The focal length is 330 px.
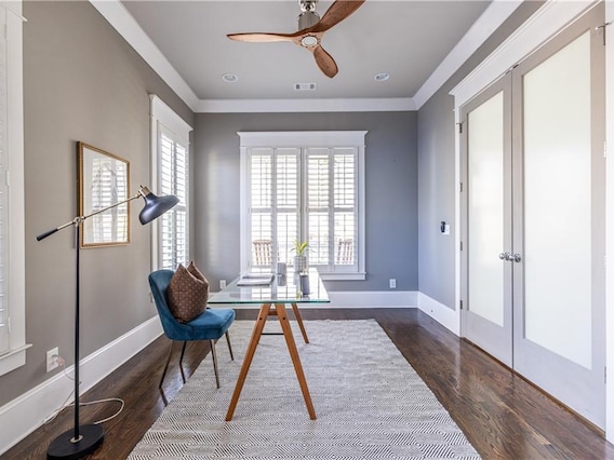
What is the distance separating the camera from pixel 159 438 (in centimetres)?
181

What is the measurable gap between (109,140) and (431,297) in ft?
13.1

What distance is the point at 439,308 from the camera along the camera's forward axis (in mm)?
4047

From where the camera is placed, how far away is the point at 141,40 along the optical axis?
3.10 metres

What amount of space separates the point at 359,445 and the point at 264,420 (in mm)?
584

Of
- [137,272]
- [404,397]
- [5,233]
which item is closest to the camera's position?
[5,233]

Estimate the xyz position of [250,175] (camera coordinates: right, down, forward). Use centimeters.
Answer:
(-83, -80, 480)

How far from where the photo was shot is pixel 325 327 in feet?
12.5

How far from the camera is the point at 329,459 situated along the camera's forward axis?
1649 mm

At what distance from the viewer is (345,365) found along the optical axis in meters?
2.77

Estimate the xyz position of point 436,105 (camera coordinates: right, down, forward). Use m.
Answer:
(1.65, -1.59, 4.14)

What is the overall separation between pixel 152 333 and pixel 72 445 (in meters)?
1.77

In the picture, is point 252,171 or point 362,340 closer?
point 362,340

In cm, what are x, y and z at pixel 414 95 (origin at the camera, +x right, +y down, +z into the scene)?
(153, -192, 463)

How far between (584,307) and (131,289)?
3.50m

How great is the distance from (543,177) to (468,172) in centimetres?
105

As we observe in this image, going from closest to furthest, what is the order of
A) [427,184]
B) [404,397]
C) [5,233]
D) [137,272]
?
1. [5,233]
2. [404,397]
3. [137,272]
4. [427,184]

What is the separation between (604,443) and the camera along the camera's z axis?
176 centimetres

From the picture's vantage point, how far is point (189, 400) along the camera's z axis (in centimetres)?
221

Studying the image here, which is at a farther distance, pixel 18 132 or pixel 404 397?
pixel 404 397

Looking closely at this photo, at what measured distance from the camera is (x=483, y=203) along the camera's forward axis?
3.12 meters

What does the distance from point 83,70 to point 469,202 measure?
3576 mm

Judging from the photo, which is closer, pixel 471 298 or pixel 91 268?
pixel 91 268
